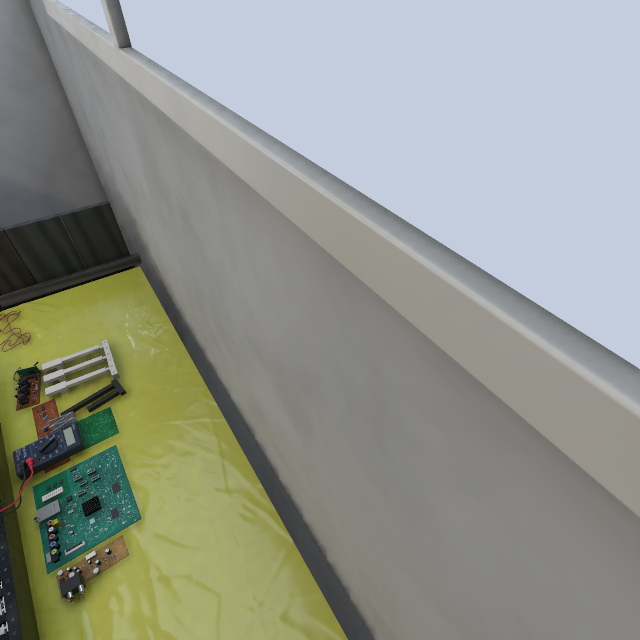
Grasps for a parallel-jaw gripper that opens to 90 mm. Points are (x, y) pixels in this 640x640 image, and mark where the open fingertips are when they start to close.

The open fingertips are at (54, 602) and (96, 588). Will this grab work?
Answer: Yes

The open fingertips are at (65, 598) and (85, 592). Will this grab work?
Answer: No

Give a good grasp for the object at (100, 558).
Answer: [[73, 556], [82, 606]]

